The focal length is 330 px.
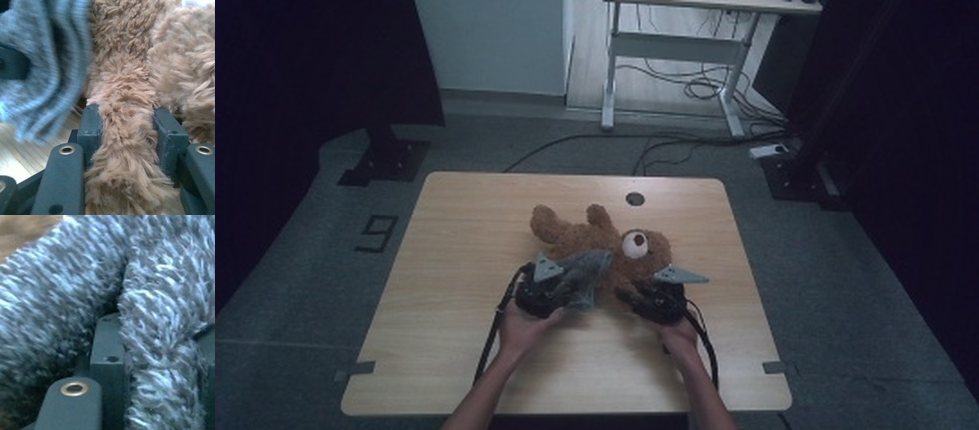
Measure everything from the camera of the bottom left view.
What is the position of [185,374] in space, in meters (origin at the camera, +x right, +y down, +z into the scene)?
(0.020, 0.014, 0.082)

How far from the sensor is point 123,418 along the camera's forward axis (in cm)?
8.0

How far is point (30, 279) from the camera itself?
0.100 m

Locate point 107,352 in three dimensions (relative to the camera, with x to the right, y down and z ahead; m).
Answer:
(0.000, 0.008, 0.083)

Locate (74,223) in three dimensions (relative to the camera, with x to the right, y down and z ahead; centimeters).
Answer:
(-1.0, -3.1, 10.6)

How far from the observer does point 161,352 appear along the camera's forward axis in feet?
0.277

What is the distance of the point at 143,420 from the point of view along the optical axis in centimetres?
7.7

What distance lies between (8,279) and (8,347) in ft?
0.068

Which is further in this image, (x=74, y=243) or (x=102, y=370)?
(x=74, y=243)

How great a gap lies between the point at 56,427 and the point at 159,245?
0.057 meters

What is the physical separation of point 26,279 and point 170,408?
0.186 feet

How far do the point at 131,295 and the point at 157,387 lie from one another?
1.02 inches

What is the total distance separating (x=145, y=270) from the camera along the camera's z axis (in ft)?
0.300

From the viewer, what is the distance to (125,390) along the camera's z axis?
8.0cm

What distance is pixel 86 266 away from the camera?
0.334 ft

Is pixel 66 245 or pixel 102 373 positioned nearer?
pixel 102 373

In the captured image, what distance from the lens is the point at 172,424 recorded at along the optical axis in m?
0.076

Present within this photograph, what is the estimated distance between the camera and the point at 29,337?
0.098m

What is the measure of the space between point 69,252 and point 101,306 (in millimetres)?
19
